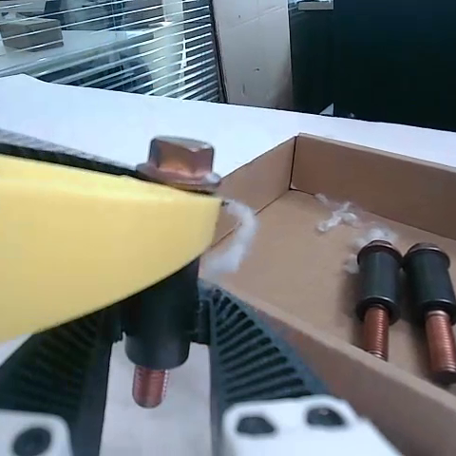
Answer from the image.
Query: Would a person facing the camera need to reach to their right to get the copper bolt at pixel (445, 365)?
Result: no
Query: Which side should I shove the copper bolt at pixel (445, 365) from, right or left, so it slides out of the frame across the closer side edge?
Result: left
